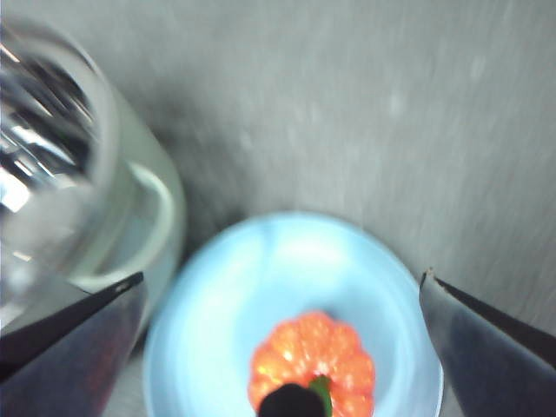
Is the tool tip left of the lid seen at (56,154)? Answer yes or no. no
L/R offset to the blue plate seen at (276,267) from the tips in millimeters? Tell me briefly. Should be 6 mm left.
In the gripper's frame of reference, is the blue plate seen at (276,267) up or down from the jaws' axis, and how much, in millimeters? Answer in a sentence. You'd move 85 mm down.
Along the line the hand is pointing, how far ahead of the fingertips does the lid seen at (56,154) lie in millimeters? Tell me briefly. About 207 mm along the axis.
